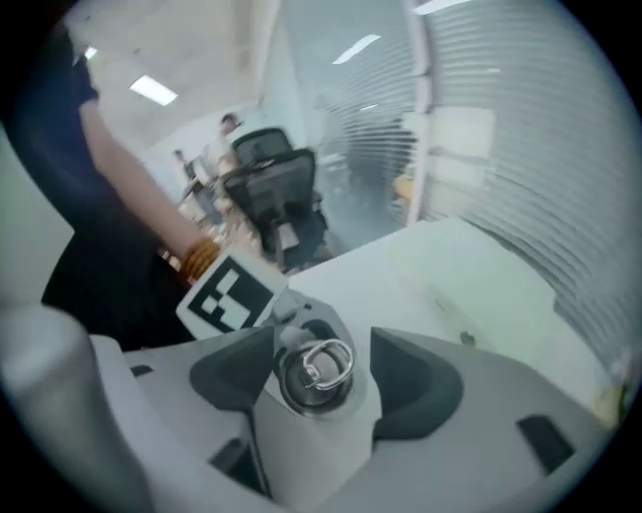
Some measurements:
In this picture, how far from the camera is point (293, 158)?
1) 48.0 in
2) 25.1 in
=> 2
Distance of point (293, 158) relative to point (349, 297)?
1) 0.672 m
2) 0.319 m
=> 1
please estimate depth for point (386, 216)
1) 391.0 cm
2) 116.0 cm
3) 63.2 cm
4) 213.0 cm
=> 3
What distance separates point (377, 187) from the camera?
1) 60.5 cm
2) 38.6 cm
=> 1
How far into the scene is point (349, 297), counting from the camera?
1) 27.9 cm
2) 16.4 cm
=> 1
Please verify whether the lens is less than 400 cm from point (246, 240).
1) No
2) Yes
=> 2
